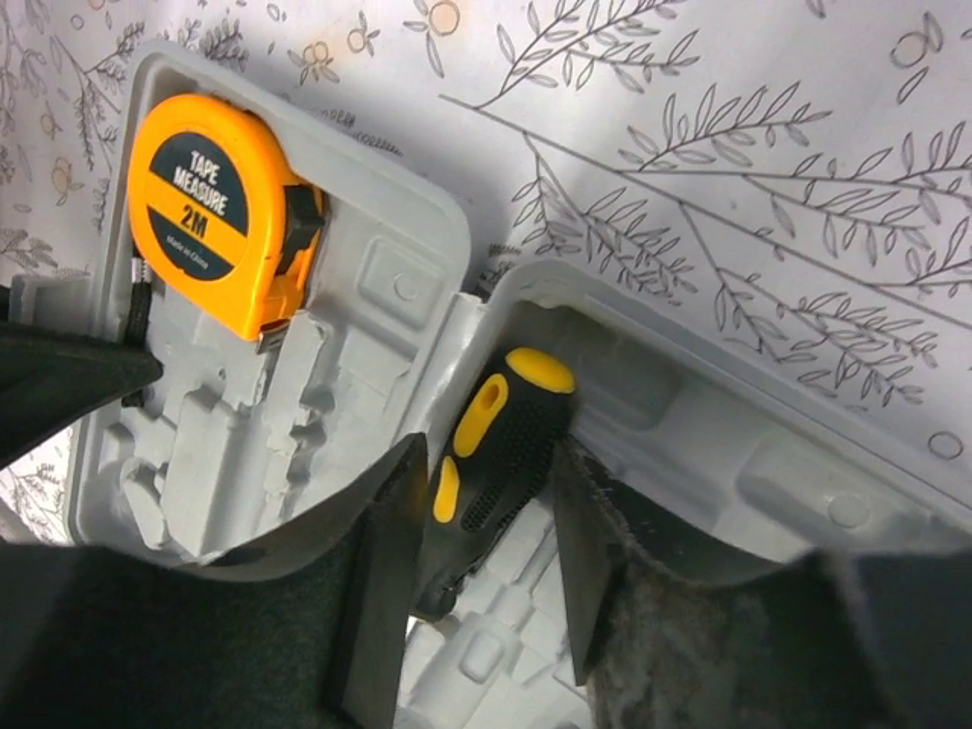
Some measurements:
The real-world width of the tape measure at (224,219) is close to 6.0 centimetres.
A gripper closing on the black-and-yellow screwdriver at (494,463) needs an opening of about 2.4 centimetres.
